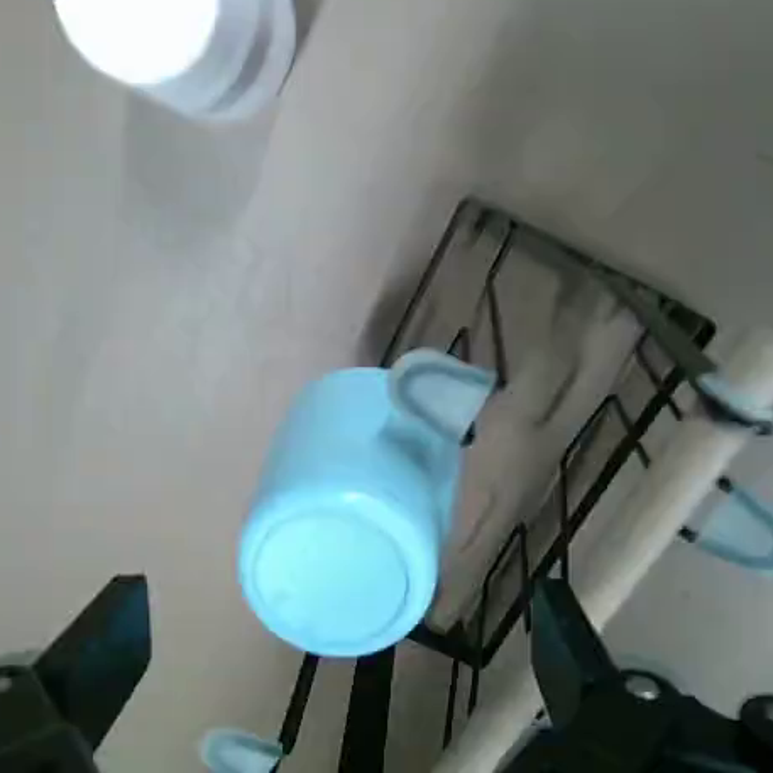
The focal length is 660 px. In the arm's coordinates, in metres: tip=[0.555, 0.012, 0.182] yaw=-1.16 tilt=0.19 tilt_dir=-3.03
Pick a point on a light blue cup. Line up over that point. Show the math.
Light blue cup: at (345, 531)
Spot straight below the gripper: (355, 541)
Gap right in the image: about -0.002 m
Gap up in the image: about 0.003 m
Image right, in the arm's axes = (cos(yaw), sin(yaw)) = (cos(-1.16), sin(-1.16)) = (0.399, -0.917)
Image up, in the arm's axes = (-sin(yaw), cos(yaw)) = (0.917, 0.399)
Move = gap right * image right + gap up * image up = -0.002 * (0.399, -0.917) + 0.003 * (0.917, 0.399) = (0.002, 0.003) m
Target = tip + move = (0.555, 0.012) + (0.002, 0.003) = (0.557, 0.015) m
Length of the move = sqrt(0.002^2 + 0.003^2) = 0.004 m
Lined up before the move (within 0.02 m)? 0.004 < 0.02, so yes
